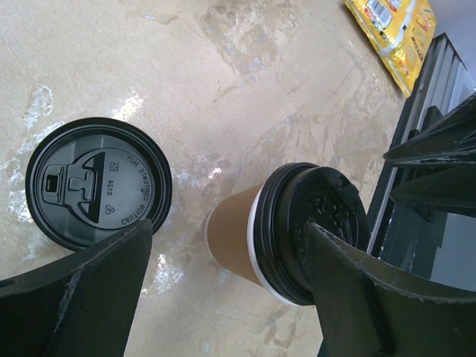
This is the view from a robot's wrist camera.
**Work out how far left or right the black lid seen at (x=100, y=178) is from the claw. Use cm.**
left 9.1 cm

**How far is the black lid seen at (x=100, y=178) from me, looking through this camera (cm)?**
20.1 cm

